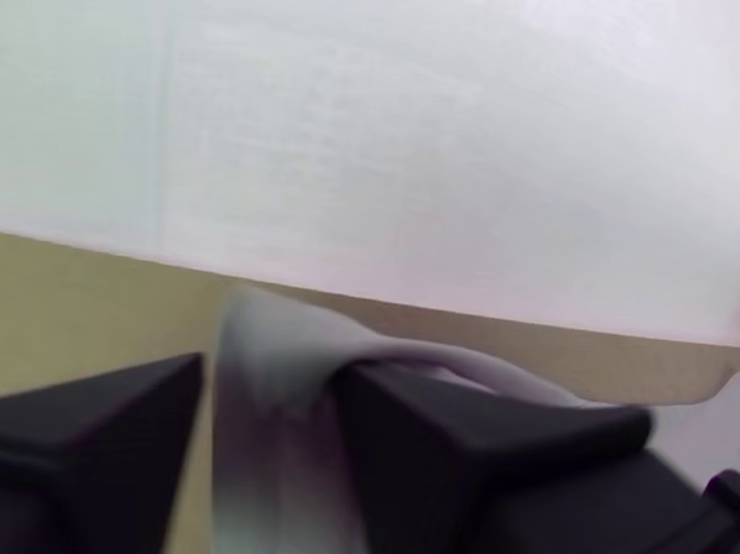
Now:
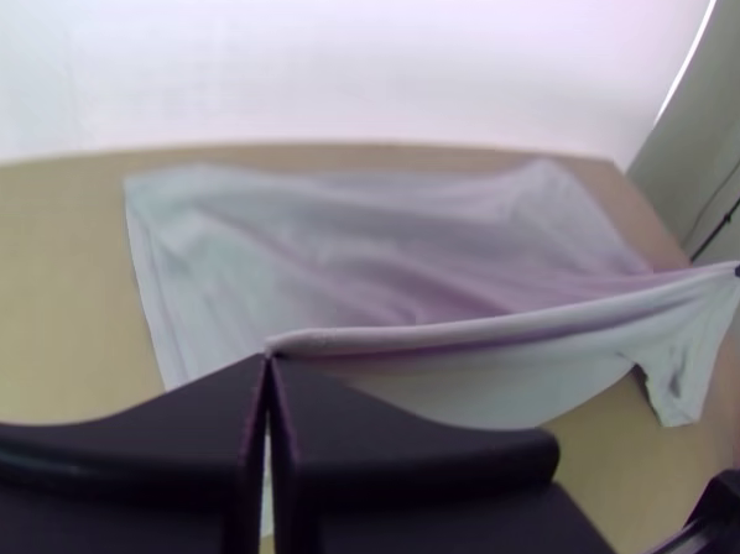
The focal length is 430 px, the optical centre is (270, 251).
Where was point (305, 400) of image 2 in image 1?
on the gripper
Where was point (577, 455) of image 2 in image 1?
out of view
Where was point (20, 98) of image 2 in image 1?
[48, 127]
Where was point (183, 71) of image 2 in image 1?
[386, 158]
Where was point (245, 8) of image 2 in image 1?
[530, 68]
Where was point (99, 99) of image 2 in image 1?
[204, 170]
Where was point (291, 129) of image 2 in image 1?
[511, 296]
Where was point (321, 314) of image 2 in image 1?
out of view
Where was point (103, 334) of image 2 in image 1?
out of view
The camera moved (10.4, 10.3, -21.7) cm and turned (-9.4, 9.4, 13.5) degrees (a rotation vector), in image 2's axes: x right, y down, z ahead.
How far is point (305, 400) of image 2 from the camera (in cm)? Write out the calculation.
In image 1: it moves with the camera, so can't triangulate
Estimated depth ≈ 6.7 cm
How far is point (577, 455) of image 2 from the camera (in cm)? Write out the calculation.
In image 1: out of view, so can't triangulate
Estimated depth ≈ 28.1 cm
